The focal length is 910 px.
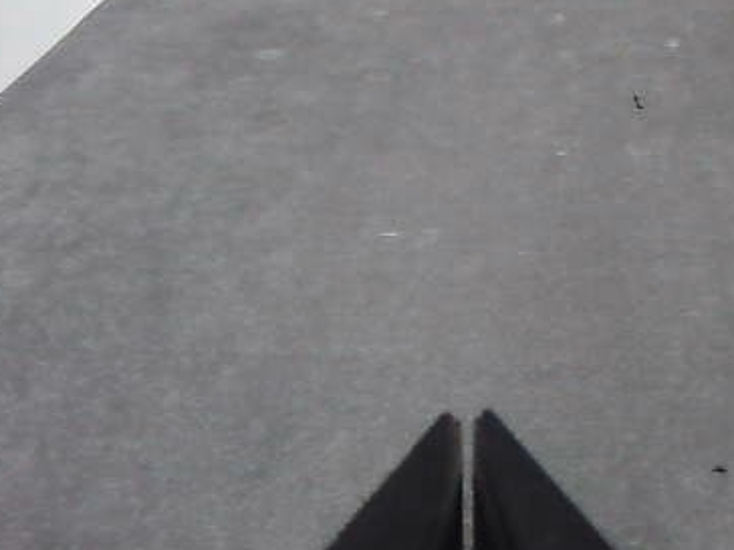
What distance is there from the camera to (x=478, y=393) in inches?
11.74

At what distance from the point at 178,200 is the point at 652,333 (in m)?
0.215

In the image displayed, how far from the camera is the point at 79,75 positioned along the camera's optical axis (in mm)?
537

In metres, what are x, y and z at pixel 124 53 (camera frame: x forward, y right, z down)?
(0.563, -0.144, -0.133)

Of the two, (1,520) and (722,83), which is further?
(722,83)

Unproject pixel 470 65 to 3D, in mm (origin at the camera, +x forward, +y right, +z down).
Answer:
(511, 58, -119)

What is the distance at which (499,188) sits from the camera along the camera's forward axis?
0.399m

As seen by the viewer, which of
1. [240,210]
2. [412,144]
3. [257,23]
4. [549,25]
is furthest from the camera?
[257,23]

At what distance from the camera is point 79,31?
1.968 ft

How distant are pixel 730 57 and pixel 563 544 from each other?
470mm

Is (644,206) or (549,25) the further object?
(549,25)

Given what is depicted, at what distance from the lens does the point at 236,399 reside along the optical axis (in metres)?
0.307

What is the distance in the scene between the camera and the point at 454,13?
58.0cm

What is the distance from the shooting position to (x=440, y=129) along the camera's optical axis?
449 millimetres

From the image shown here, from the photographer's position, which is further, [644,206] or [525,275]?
[644,206]

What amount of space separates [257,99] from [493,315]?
22.2 centimetres

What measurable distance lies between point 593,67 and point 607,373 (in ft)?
0.824

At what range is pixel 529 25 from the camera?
0.554 meters

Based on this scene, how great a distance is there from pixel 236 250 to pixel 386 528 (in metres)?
0.293

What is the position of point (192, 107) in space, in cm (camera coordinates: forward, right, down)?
(49.2, -9.1, -8.9)

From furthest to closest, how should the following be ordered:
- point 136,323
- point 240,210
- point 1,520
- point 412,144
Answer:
point 412,144
point 240,210
point 136,323
point 1,520

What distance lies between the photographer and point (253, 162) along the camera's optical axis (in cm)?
43.9

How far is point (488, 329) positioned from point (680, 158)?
0.493 feet
